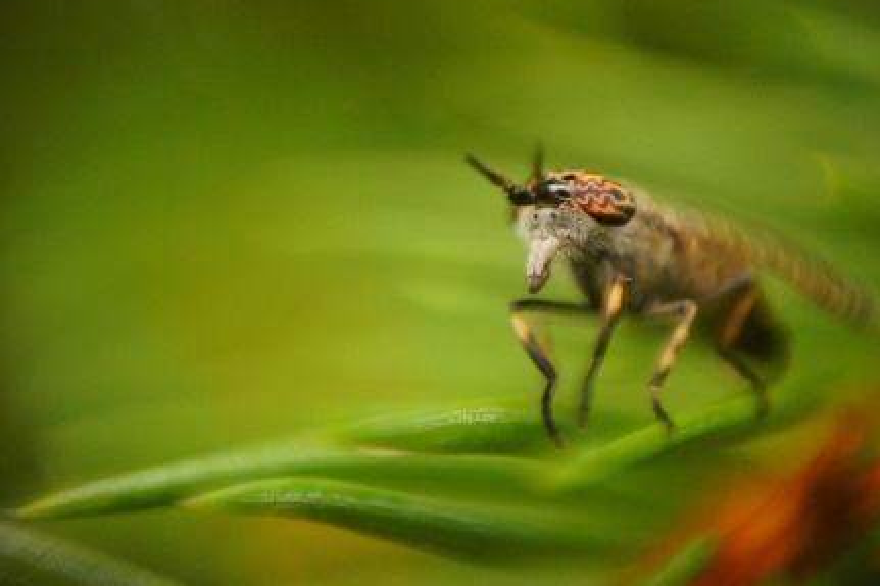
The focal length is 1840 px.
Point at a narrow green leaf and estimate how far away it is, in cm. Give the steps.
Pixel: (290, 464)
Opposite edges: (17, 513), (540, 464)
Size in the image = sqrt((540 - 17)^2 + (513 - 464)^2) = 525 px
Actual size ≈ 1.0 cm
Distance from the camera = focal length * actual size / size in the image = 1840 * 1.0 / 525 = 3.5 cm
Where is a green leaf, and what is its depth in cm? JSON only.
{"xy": [415, 519], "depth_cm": 3.6}
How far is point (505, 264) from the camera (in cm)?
4.7
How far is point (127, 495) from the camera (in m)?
0.035
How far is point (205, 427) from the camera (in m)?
0.053
